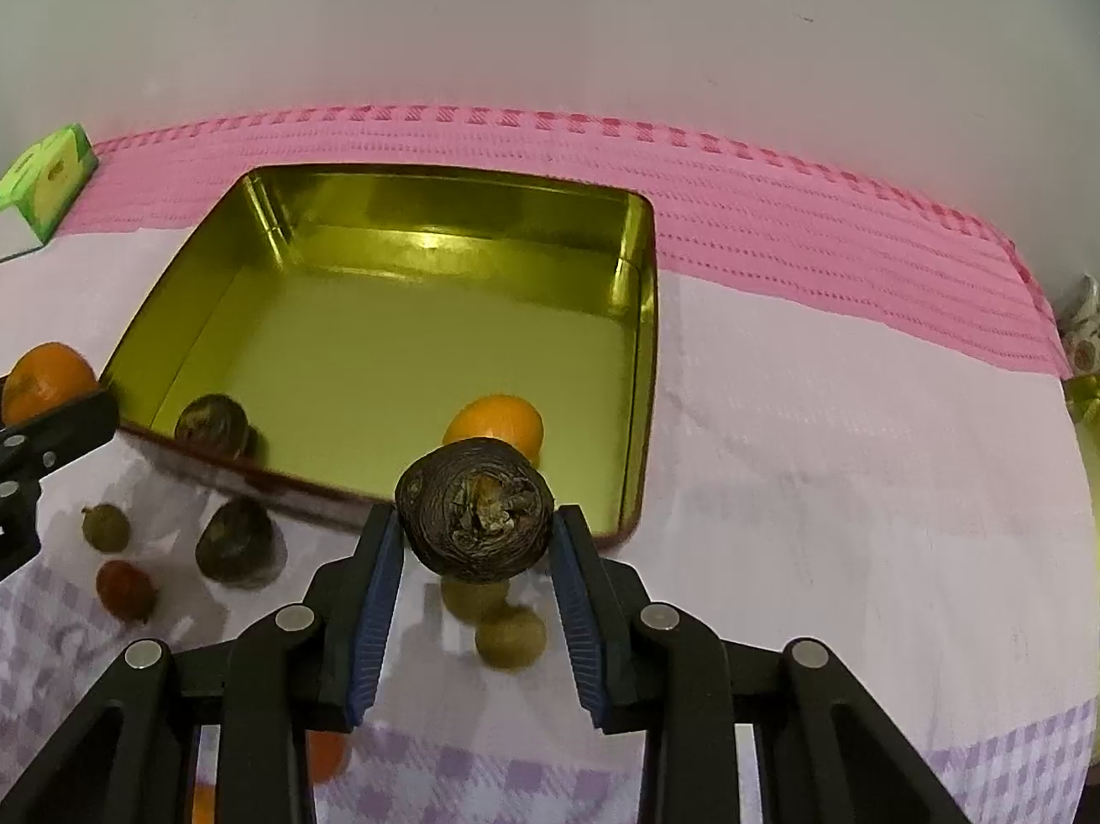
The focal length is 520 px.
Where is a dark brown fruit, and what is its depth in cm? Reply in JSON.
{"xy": [125, 592], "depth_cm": 17.1}
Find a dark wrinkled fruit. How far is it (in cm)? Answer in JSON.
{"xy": [475, 508], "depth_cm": 11.0}
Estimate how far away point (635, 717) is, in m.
0.065
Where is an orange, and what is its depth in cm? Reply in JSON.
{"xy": [508, 418], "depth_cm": 19.4}
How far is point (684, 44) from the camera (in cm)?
28.7
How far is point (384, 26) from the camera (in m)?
0.325
